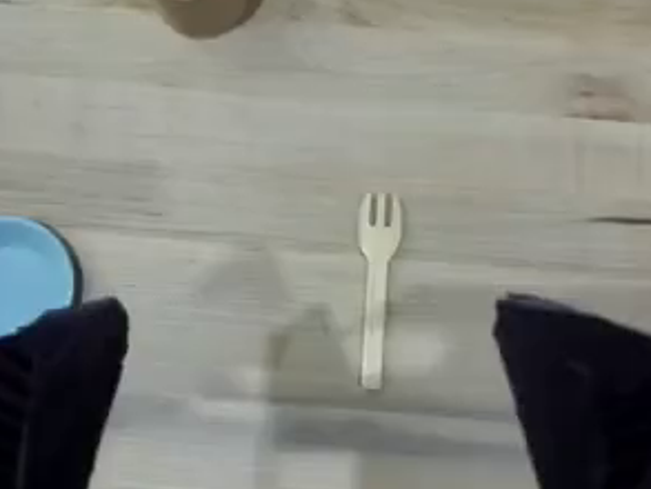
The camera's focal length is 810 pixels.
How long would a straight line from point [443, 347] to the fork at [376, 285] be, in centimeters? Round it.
5 centimeters.
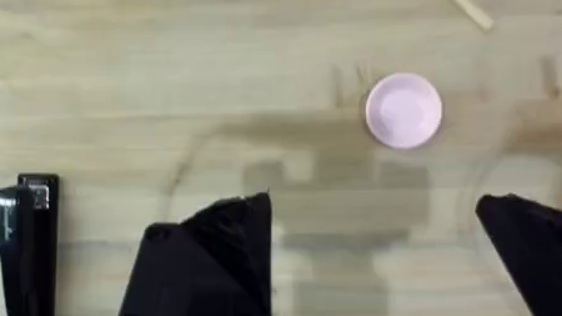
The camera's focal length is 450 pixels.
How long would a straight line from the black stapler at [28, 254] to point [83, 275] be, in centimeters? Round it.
7 centimeters.
